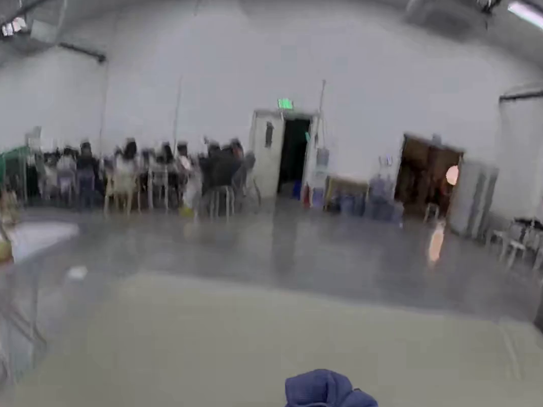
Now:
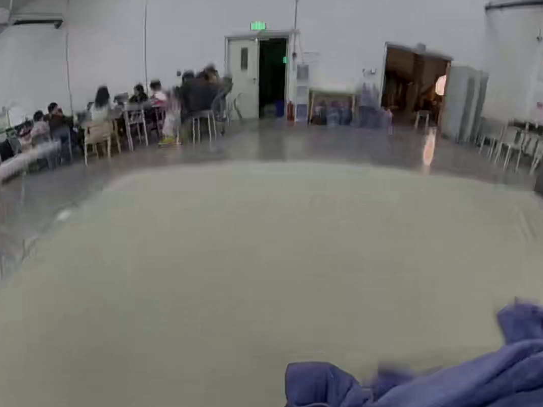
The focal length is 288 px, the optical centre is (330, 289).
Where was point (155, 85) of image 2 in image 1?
[182, 148]
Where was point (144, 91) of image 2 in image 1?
[171, 152]
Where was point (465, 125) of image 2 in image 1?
[473, 220]
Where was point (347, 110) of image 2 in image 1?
[361, 200]
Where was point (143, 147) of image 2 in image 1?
[162, 211]
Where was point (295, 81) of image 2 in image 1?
[314, 165]
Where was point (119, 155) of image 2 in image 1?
[138, 214]
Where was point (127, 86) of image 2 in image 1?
[155, 142]
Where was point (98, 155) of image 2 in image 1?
[118, 209]
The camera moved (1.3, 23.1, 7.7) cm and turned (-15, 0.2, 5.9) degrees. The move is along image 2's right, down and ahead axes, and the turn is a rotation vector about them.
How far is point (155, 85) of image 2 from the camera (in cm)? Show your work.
Match in image 1: (182, 148)
Lens distortion: too large to triangulate
Depth by eye ≈ 397.9 cm
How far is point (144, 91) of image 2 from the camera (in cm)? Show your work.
Match in image 1: (171, 152)
Lens distortion: too large to triangulate
Depth by eye ≈ 433.4 cm
